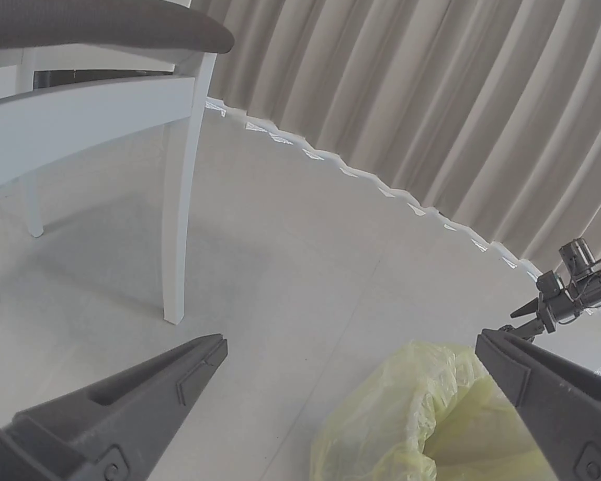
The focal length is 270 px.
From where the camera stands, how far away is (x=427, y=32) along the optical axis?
0.935 metres

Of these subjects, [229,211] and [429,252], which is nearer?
[229,211]

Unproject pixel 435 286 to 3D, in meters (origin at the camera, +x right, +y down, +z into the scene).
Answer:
(0.417, 0.151, 0.782)

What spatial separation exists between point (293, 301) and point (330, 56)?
1255mm

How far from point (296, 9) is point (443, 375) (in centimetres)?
164.0

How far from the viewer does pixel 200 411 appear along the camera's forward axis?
0.364 m

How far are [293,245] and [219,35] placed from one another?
22.75 inches

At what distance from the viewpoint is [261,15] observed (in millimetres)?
1219

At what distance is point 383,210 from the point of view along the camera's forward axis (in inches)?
43.87

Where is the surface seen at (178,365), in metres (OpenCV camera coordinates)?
(-0.039, 0.039, 0.080)

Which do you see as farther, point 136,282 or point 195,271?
point 195,271

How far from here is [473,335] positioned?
0.641 m

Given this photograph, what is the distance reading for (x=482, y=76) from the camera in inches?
34.12

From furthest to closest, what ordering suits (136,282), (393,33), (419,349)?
1. (393,33)
2. (136,282)
3. (419,349)

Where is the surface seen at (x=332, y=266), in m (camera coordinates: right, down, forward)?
(0.085, 0.069, 0.723)

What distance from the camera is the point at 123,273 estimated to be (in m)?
0.497

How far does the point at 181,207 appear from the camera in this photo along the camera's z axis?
0.329m

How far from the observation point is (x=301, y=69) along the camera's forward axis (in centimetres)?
125.5

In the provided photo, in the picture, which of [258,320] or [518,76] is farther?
[518,76]

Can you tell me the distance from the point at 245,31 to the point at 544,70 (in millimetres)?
1589

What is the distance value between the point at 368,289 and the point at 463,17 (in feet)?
4.000

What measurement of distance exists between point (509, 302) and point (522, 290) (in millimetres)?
203

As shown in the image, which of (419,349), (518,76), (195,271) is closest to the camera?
(419,349)
